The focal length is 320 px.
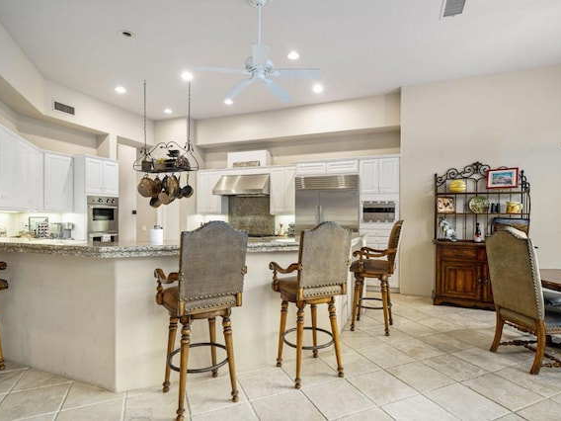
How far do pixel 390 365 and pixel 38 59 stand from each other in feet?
18.3

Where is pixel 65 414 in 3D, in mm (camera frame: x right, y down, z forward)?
(-1323, 1258, 2015)

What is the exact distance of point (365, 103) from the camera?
222 inches

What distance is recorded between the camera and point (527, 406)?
2.06 meters

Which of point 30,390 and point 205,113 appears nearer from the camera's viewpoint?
point 30,390

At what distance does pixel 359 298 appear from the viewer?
3673 millimetres

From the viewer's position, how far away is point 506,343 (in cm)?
289

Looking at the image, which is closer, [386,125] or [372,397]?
[372,397]

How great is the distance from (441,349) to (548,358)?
798 mm

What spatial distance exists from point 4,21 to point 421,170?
5.61 meters

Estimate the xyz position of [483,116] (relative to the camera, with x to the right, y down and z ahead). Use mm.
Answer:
(3027, -1405, 4710)

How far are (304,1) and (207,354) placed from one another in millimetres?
3299

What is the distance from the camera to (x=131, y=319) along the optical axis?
90.8 inches

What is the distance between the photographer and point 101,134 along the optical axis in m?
6.21

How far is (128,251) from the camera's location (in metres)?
2.17

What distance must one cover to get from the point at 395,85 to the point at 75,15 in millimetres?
4342

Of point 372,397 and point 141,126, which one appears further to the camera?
point 141,126

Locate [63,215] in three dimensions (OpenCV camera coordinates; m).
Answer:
(-3.85, 0.10, 5.81)

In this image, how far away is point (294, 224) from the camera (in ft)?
20.1

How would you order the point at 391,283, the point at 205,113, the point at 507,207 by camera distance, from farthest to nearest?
1. the point at 205,113
2. the point at 391,283
3. the point at 507,207

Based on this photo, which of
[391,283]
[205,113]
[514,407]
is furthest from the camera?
[205,113]

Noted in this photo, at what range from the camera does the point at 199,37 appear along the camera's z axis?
3.79 metres

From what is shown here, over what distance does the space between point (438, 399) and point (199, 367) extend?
5.71 ft
